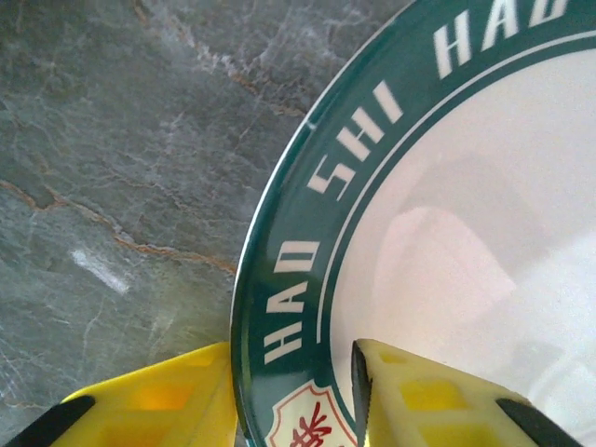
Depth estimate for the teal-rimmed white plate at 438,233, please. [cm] 9.7 cm
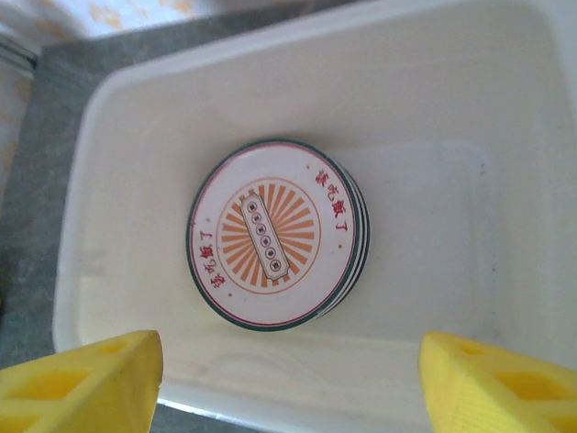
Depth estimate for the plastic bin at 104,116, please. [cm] 28.0 cm
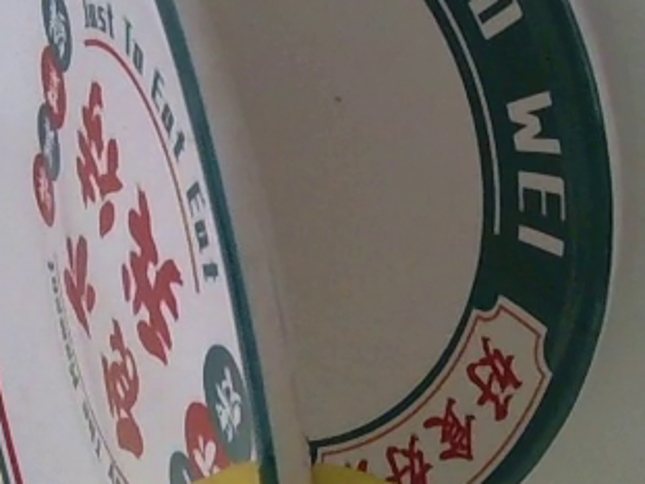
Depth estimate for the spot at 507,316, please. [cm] 14.7 cm
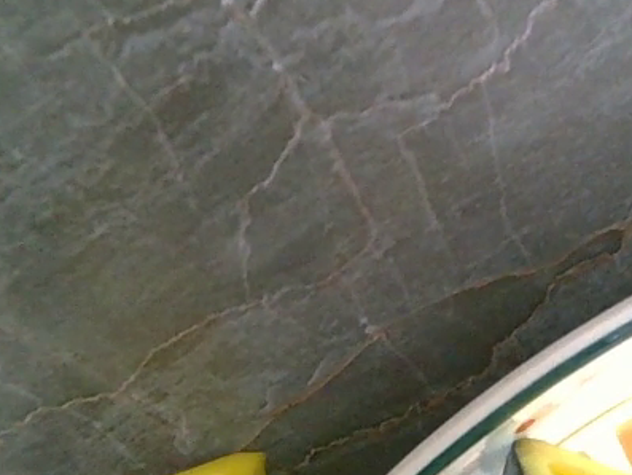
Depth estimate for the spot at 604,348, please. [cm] 6.8 cm
